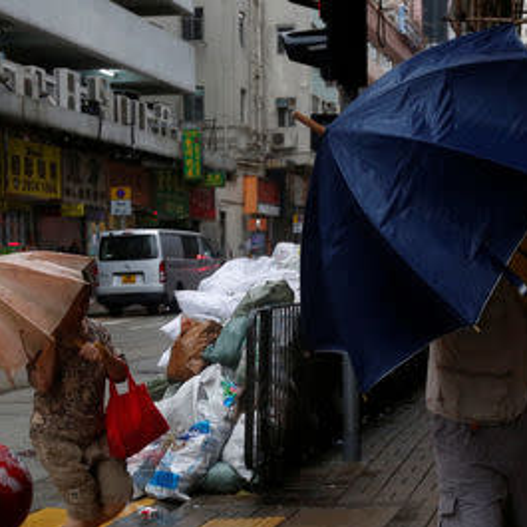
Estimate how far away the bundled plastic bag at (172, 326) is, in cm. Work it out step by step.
Edge pixels: (160, 332), (182, 315)
True span ≈ 22.3 cm
Span in the image = √((182 − 160)² + (332 − 315)²) = 28 px
Focal length ≈ 1070 px
Distance from the camera = focal length × true span / span in the image = 1070 × 22.3 / 28 = 852.2 cm
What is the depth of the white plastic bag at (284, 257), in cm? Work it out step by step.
Edge pixels: (271, 255), (300, 255)
True span ≈ 27.8 cm
Span in the image = 300 − 271 = 29 px
Distance from the camera = focal length × true span / span in the image = 1070 × 27.8 / 29 = 1025.7 cm
